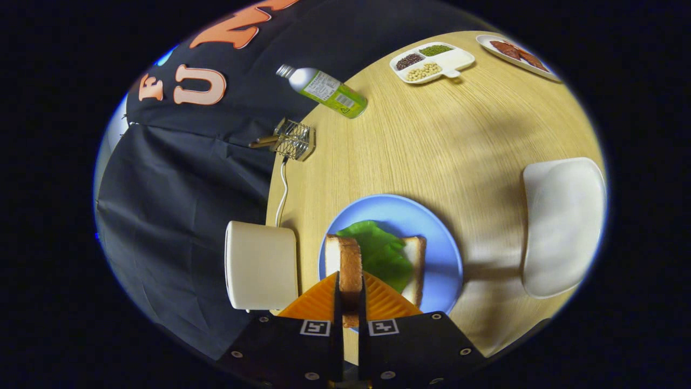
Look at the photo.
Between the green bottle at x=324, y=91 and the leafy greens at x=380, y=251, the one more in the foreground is the leafy greens.
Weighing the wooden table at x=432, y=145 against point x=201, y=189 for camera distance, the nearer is the wooden table at x=432, y=145.
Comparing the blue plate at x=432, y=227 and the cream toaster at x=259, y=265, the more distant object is the cream toaster.
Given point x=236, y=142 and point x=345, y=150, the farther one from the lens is point x=236, y=142.
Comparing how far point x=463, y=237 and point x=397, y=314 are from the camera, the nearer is point x=397, y=314.
